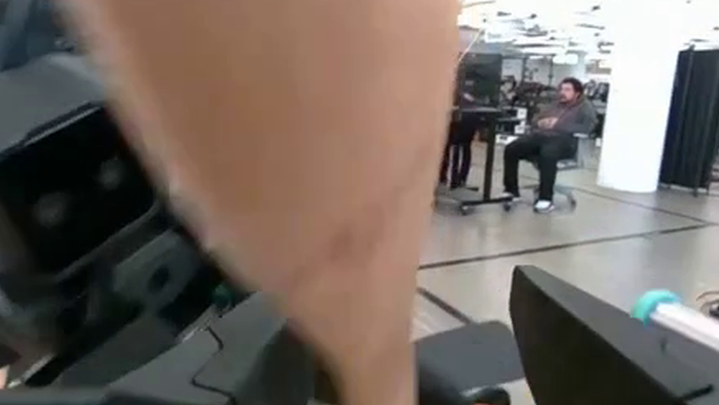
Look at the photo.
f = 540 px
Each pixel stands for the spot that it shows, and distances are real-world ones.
Length of the straight line joining point <502, 206> and point <137, 381>?
5.23 metres
So how far away from us is point <677, 65> in this picture?
5.32 metres
How far would I have to move to get from point <677, 65> to point <530, 28> in a straight line?
1.50 metres
Please compute the straight-line distance between point <507, 295> and point <609, 354>.
3.26 metres
So is point <530, 28> further from the camera than 4 metres, would you say? Write 1 for yes and 0 for no.
1
